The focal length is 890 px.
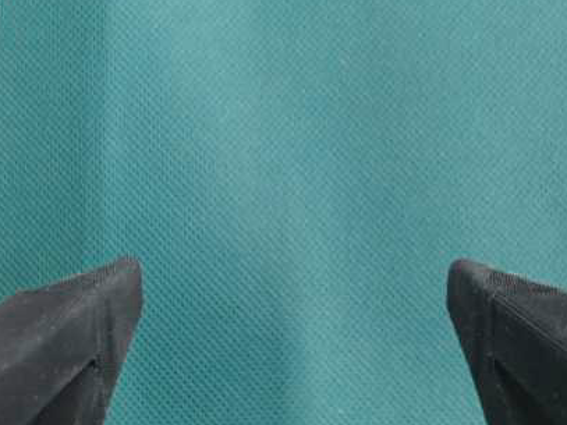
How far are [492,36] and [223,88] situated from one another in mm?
64

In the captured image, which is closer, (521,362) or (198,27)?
(521,362)

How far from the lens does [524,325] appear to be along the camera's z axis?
127 mm

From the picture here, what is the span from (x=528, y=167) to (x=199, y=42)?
82mm

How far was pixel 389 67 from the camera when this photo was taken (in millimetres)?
209

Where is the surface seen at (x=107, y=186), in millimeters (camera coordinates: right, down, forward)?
(-41, -6, 207)

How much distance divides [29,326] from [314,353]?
95 mm

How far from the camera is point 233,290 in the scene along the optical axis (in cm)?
20.4

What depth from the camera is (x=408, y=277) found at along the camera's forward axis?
20.4 cm

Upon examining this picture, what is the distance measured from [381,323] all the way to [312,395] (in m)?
0.02

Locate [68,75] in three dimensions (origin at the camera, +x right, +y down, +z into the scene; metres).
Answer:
(-0.051, -0.032, 0.210)

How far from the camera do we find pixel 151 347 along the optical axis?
0.666 ft

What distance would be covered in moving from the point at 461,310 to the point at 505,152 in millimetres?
60

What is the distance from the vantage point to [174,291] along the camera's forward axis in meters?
0.20

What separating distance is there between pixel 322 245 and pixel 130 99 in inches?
2.24

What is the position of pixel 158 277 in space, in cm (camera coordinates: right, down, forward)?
(-2.9, 1.5, 20.5)

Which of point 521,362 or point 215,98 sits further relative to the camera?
point 215,98

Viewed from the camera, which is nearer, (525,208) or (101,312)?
(101,312)

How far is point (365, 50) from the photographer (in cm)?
21.0

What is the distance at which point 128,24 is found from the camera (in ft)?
0.69

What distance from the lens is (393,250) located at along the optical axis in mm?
205
